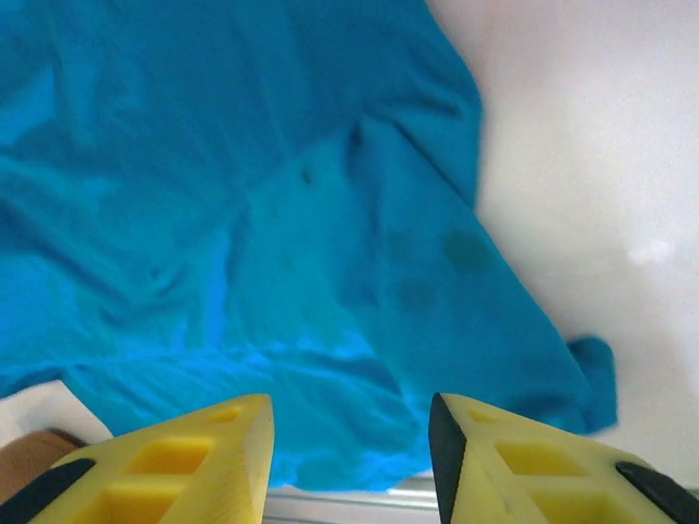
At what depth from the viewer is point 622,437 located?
22.8 centimetres

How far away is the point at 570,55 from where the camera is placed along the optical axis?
0.163 meters

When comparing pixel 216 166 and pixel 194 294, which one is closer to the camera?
pixel 216 166

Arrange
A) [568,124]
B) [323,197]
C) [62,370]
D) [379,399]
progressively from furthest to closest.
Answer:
[62,370], [379,399], [323,197], [568,124]

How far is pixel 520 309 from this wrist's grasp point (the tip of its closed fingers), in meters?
0.107

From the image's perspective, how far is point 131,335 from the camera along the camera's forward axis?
308 millimetres

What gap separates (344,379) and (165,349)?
134 millimetres

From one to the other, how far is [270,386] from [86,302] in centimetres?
14.8

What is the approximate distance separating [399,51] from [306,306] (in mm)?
135

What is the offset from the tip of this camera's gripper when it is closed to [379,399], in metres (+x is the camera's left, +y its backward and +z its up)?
(-0.018, -0.162, -0.048)

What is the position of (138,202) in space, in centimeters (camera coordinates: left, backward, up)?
(12.5, -25.5, 3.6)

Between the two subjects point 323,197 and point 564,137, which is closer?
point 564,137

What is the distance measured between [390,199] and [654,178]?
107 mm

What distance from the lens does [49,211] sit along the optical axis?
0.928 feet

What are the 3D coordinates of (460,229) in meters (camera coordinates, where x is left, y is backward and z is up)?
(-0.049, -0.185, 0.014)

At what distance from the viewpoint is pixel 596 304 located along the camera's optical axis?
0.201 m

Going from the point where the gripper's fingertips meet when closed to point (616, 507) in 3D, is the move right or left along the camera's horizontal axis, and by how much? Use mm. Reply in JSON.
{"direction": "right", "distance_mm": 33}

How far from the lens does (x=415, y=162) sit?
19.0cm

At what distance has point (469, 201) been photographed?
19.4 cm

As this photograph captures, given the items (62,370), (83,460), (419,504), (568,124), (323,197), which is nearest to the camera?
(83,460)

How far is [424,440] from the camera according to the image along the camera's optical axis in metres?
0.261

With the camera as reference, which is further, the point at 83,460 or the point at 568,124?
the point at 568,124

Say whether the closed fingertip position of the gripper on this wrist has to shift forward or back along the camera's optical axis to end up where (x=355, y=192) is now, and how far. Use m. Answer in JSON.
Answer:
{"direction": "forward", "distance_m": 0.108}

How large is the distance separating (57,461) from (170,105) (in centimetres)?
35.5

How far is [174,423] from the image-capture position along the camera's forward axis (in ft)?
0.251

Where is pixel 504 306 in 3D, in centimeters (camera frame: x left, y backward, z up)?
(-6.4, -17.5, -1.8)
